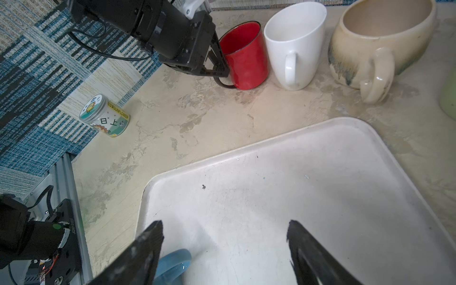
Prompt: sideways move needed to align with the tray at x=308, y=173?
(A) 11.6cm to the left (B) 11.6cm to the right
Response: (B)

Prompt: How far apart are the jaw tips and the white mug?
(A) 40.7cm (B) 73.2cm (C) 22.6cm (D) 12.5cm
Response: (C)

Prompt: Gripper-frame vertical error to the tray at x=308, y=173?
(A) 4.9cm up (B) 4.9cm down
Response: (B)

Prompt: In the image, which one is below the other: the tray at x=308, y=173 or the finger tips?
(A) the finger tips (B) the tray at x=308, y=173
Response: (A)

